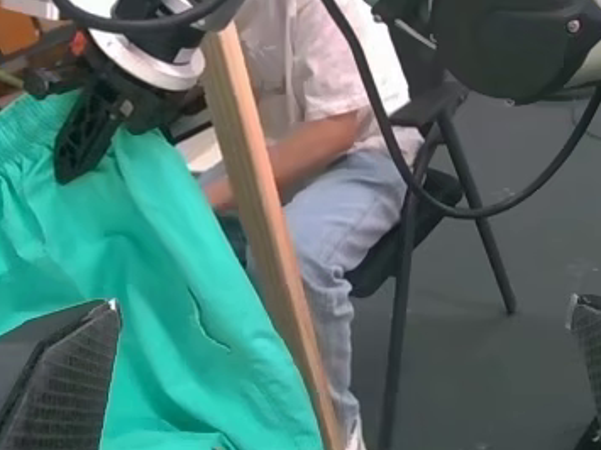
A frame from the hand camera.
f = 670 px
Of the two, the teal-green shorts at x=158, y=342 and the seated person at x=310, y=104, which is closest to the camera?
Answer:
The teal-green shorts
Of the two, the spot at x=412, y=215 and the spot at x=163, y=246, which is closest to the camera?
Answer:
The spot at x=163, y=246
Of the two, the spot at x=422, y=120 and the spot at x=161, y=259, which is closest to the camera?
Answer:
The spot at x=161, y=259
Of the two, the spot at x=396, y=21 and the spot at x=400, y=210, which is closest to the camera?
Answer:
The spot at x=396, y=21
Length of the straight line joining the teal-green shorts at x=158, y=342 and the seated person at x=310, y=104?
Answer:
25.8 in
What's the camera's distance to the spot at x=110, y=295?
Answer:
16.6 in
